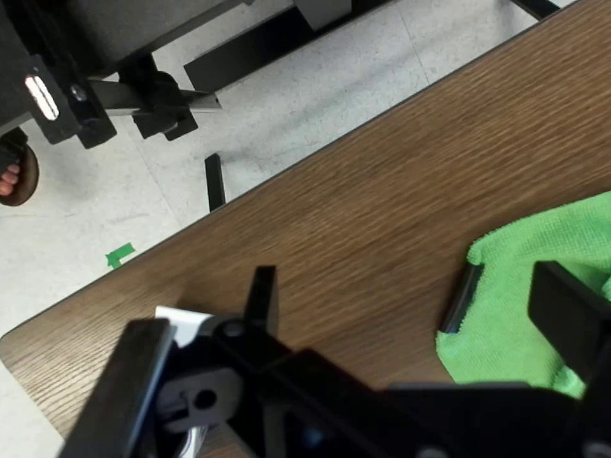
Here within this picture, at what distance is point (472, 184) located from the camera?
281 millimetres

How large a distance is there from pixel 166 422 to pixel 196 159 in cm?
97.6

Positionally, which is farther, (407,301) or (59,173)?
(59,173)

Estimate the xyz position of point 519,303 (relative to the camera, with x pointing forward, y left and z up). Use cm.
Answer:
(29.2, -13.7, -4.8)

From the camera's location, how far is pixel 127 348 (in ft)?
0.35

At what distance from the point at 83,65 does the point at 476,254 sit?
0.804 ft

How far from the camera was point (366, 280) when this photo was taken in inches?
12.13

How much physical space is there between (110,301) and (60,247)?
912mm

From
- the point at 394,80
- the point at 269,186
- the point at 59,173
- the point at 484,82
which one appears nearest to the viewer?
the point at 484,82

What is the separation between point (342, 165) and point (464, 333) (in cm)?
13.7

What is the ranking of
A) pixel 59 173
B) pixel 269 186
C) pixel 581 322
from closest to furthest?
1. pixel 581 322
2. pixel 269 186
3. pixel 59 173

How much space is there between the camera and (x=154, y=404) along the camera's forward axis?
9.0 cm

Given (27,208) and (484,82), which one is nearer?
(484,82)

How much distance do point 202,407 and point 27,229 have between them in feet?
3.93

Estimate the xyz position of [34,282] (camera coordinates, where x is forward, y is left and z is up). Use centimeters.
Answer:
(116.6, 65.4, -12.9)

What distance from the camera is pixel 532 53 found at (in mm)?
254

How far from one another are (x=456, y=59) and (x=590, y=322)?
85.4 centimetres

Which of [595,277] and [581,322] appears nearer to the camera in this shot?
[581,322]

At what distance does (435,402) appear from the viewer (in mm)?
89

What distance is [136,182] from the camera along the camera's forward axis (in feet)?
3.53

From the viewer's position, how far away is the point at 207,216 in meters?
0.31

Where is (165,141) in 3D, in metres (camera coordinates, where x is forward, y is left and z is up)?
(1.047, 0.308, 0.193)

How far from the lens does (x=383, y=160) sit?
285mm
